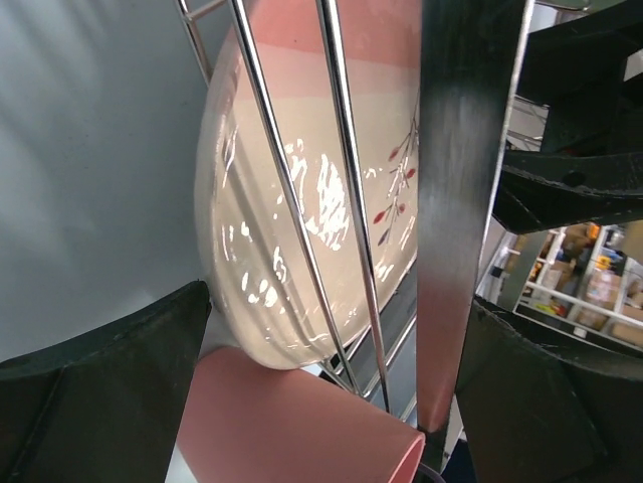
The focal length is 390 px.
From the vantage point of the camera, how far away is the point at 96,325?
0.140 metres

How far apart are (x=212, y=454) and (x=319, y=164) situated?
0.127 metres

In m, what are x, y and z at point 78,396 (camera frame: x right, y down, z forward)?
(-0.047, 0.030, 0.073)

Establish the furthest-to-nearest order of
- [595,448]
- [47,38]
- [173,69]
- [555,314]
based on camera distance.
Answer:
[555,314] → [173,69] → [47,38] → [595,448]

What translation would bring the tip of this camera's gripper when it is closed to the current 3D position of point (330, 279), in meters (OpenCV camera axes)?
(0.004, 0.003, 0.044)

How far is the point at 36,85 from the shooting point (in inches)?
4.05

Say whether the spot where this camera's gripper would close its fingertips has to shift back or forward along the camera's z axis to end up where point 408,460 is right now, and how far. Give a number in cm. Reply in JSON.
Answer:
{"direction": "forward", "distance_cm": 2.8}

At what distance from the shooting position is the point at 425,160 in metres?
0.068

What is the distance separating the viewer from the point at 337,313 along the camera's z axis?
0.699 feet

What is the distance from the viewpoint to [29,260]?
0.377ft

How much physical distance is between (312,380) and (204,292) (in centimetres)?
7.0

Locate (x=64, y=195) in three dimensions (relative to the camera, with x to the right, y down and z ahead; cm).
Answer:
(-7.9, -1.2, 11.7)

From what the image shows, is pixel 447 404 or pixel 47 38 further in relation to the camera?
pixel 447 404

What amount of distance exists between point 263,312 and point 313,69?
3.54 inches

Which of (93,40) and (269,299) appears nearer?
(93,40)

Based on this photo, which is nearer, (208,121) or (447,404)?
(208,121)

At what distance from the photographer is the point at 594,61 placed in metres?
0.222

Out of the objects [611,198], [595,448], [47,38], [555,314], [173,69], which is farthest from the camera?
[555,314]

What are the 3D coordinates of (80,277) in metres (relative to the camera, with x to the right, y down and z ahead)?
(-0.082, 0.013, 0.129)

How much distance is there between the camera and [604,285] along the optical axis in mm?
3263

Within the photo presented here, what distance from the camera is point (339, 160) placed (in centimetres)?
16.5

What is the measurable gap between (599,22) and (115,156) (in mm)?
246

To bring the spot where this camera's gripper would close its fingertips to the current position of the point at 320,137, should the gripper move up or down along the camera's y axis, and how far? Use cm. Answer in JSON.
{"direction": "up", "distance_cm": 5.6}

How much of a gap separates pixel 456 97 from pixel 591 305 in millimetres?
3907

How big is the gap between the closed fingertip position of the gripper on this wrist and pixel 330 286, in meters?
0.047

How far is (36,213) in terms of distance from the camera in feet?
0.369

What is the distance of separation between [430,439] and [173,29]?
0.628 feet
